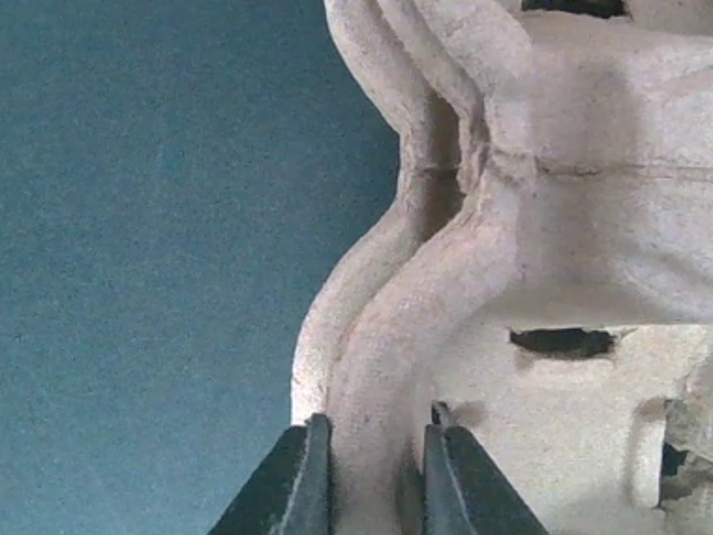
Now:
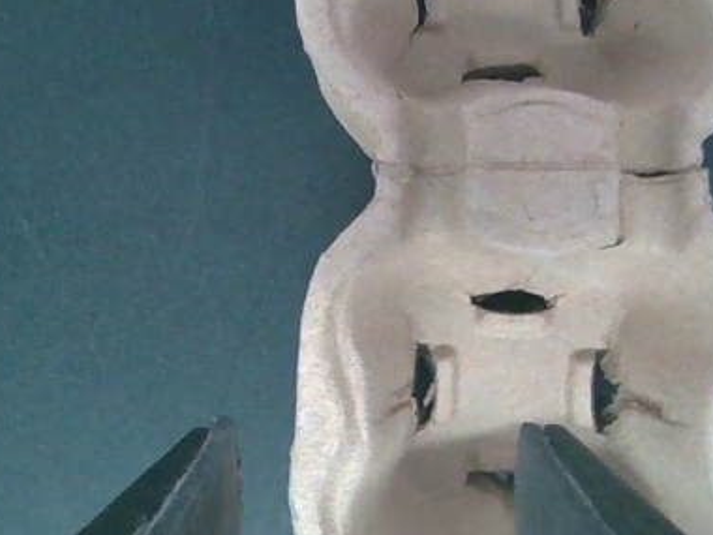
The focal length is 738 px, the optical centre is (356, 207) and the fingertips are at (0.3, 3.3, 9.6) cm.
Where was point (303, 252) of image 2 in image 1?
[292, 271]
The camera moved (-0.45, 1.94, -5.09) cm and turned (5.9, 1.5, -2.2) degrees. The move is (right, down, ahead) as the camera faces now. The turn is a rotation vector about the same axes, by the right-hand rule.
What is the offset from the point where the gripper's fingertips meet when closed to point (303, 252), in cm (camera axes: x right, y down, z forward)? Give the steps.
In image 1: (292, 271)
Lens distortion: small
Corrected for the turn = (292, 271) rotated by (-5.9, -1.5, 2.2) degrees = (267, 346)
Shift in y = 346 − 252 = 94 px
Pixels from centre = 346 − 207 = 139 px
Depth = (focal length × move down − pixels from centre × move ahead) ÷ shift = (738 × 1.94 − 139 × (-5.09)) ÷ 94 = (1431.72 − (-707.51)) ÷ 94 = 2139.23 ÷ 94 = 22.8 cm
Right of the camera = (x − centre x) × depth ÷ focal length = (303 − 356) × 22.8 ÷ 738 = -1.6 cm
Down from the camera = (y − centre y) × depth ÷ focal length = (252 − 207) × 22.8 ÷ 738 = 1.4 cm
From the fingertips = (right, down, depth) − fingertips = (-1.6, 1.4, 22.8) − (0.3, 3.3, 9.6) = (-1.9, -1.9, 13.2) cm
Between the fingers? no
